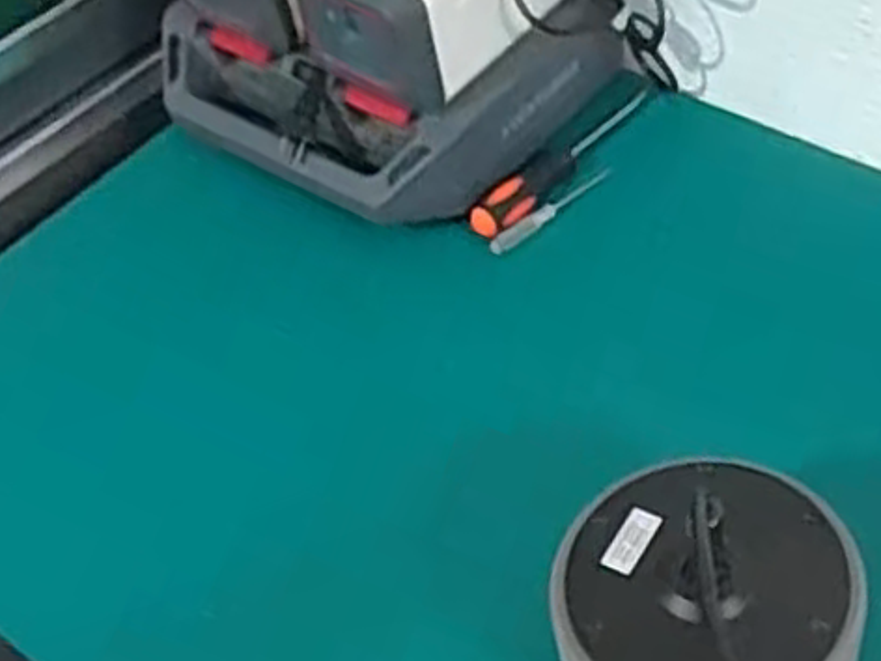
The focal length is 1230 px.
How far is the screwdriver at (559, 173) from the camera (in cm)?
87.8
